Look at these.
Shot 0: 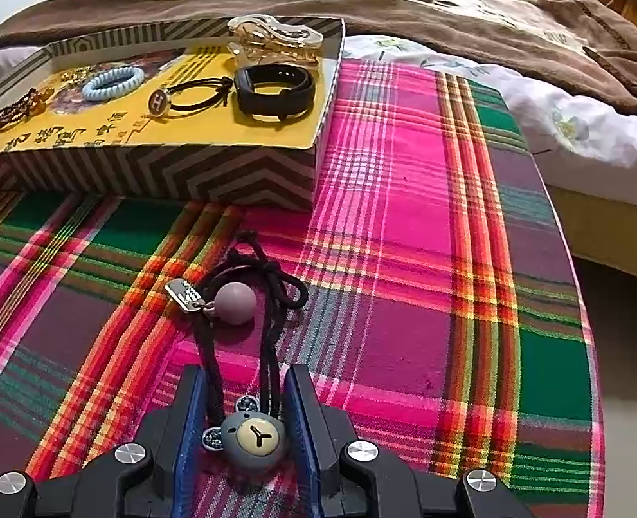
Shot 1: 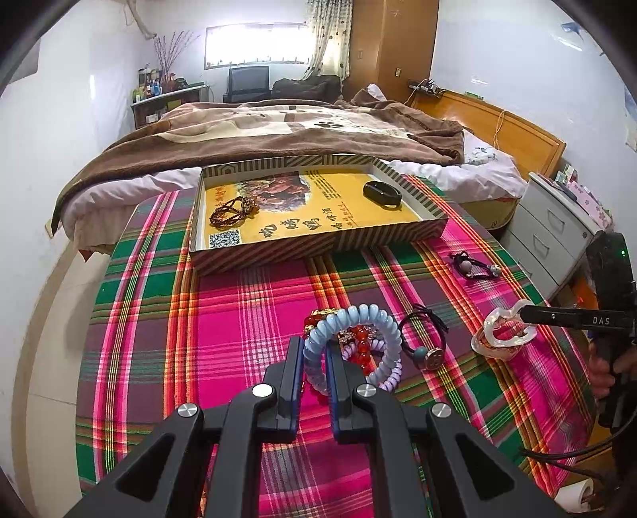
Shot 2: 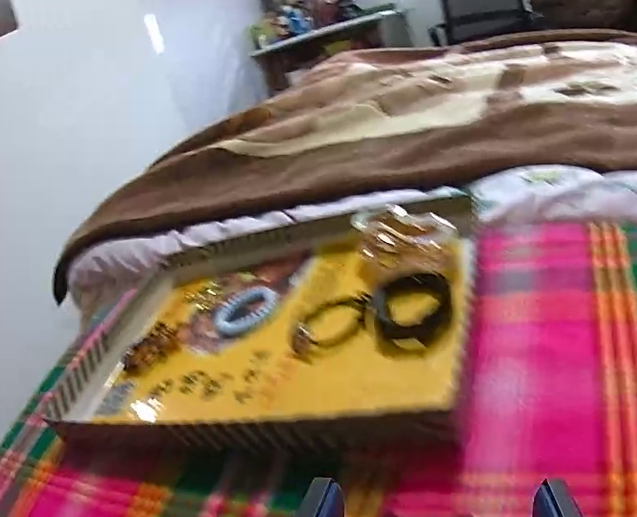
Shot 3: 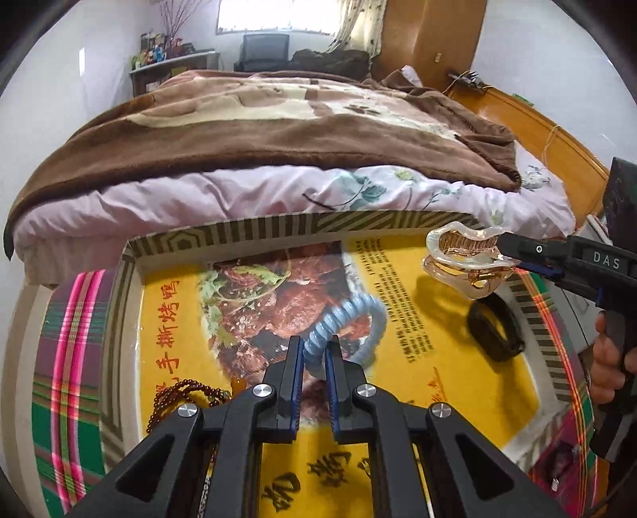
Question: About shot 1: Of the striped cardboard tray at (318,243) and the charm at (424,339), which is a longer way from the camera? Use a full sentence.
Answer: Depth comparison of the striped cardboard tray at (318,243) and the charm at (424,339): the farther is the striped cardboard tray.

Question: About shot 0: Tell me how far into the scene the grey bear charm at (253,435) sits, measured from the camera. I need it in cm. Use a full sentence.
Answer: The picture puts the grey bear charm at (253,435) at a depth of 10.3 cm.

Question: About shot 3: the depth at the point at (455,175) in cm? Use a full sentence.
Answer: The point at (455,175) appears at a camera distance of 49.7 cm.

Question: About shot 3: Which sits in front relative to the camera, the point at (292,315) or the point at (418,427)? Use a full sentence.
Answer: Of the point at (292,315) and the point at (418,427), nearest the camera position is the point at (418,427).

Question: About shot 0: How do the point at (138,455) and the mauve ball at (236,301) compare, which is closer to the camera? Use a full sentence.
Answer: The point at (138,455) and the mauve ball at (236,301) differ in depth, and the closer of them is the point at (138,455).

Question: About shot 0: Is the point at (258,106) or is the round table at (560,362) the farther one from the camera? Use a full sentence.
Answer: Depth comparison of the point at (258,106) and the round table at (560,362): the farther is the point at (258,106).

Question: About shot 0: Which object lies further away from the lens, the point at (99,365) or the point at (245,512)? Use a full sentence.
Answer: Between the point at (245,512) and the point at (99,365), the one that lies farther from the camera is the point at (99,365).

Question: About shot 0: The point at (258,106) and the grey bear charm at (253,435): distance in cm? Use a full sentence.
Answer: Between the point at (258,106) and the grey bear charm at (253,435), the distance is 19.2 cm.

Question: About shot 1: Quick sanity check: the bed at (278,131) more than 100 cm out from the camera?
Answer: No.

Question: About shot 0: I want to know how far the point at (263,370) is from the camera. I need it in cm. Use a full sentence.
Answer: The distance between the camera and the point at (263,370) comes out to 12.9 cm.

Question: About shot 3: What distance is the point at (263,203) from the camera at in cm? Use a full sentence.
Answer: Relative to the camera, the point at (263,203) sits at a depth of 33.8 cm.

